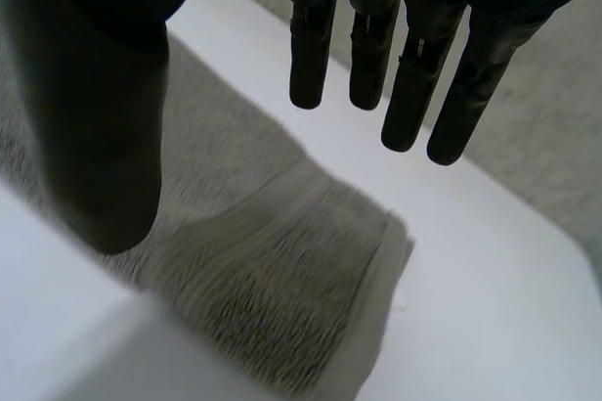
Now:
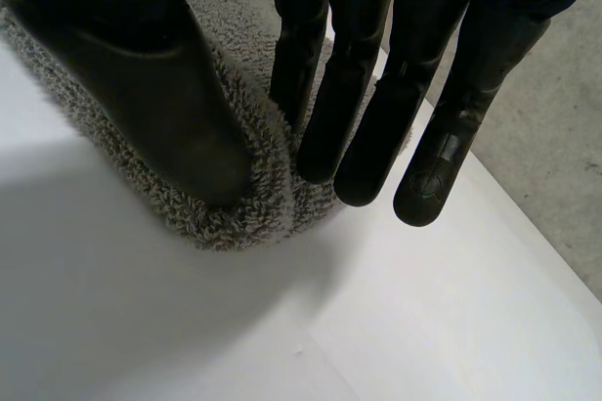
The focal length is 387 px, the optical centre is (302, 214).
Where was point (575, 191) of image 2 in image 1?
[499, 120]
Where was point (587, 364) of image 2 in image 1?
[502, 275]
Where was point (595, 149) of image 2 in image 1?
[506, 76]
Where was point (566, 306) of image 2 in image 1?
[489, 229]
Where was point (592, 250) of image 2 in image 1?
[529, 172]
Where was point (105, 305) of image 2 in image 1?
out of view
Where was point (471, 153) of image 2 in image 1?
hidden
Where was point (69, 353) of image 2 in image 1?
out of view
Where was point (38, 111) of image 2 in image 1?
out of view
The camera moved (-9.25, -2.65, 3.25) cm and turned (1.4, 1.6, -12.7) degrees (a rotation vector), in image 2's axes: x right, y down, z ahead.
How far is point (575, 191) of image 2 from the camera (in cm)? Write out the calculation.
In image 1: (499, 120)
Lens distortion: small
Without the rotation = (499, 120) rotated by (-1.4, -1.6, 12.7) degrees = (499, 175)
Parallax in x = 499 - 575 = -76 px
Pixels from centre = 499 - 302 = 197 px
Depth = (focal length * move right - pixels from centre * move ahead) / parallax = (387 * (-9.25) - 197 * 3.25) / (-76) = (-3579.75 - 640.25) / (-76) = -4220 / (-76) = 55.5 cm
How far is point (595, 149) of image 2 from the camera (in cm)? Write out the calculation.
In image 1: (506, 76)
Lens distortion: small
Without the rotation = (506, 76) rotated by (-1.4, -1.6, 12.7) degrees = (515, 134)
Parallax in x = 515 - 595 = -80 px
Pixels from centre = 515 - 302 = 213 px
Depth = (focal length * move right - pixels from centre * move ahead) / parallax = (387 * (-9.25) - 213 * 3.25) / (-80) = (-3579.75 - 692.25) / (-80) = -4272 / (-80) = 53.4 cm
